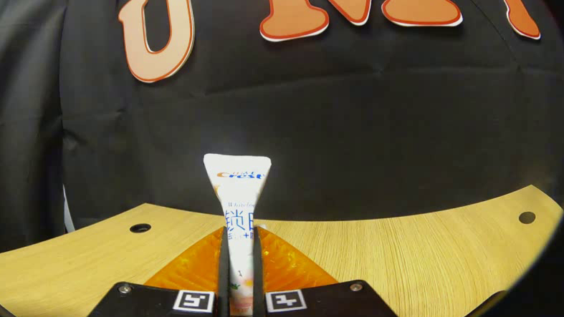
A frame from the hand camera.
Prompt: At what distance from the camera does the point at (175, 41) appear?
Response: 384 mm

Prompt: How far back from the lens is the point at (365, 139)?
Response: 356 mm

Prompt: Tell me the distance between the camera and the point at (280, 211).
Response: 452 mm

